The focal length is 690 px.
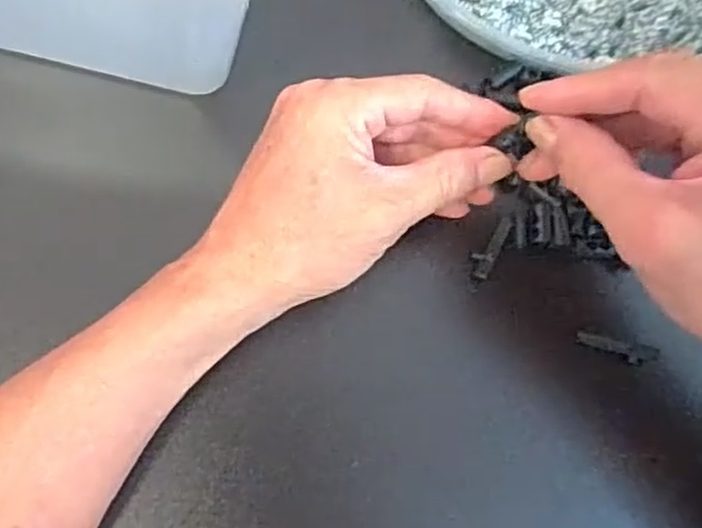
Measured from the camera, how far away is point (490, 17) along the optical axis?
0.347m

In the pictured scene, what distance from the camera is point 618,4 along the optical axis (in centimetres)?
36.1

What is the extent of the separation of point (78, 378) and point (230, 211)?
8.7 cm

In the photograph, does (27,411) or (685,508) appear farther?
(685,508)

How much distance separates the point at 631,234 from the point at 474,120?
7.4 centimetres

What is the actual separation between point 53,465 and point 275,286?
10.5 centimetres

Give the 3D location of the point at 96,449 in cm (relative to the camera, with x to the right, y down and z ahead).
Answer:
(-9.8, 7.0, 25.5)

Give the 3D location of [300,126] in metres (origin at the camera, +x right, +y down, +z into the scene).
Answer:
(-0.021, -0.053, 0.256)

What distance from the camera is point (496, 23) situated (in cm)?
34.7

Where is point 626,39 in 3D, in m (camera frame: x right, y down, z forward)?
(0.134, -0.114, 0.363)

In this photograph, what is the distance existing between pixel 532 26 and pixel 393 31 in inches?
2.72

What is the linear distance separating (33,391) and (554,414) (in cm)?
26.4

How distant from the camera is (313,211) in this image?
261 millimetres

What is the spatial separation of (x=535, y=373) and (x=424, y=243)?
0.291ft

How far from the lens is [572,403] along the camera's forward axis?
0.383 metres

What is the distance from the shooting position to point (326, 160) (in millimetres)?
257

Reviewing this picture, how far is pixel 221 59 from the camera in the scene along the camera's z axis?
13.38 inches

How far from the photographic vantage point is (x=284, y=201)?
0.260 m

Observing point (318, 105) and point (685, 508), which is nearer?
point (318, 105)

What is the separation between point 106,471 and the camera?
26.1 cm
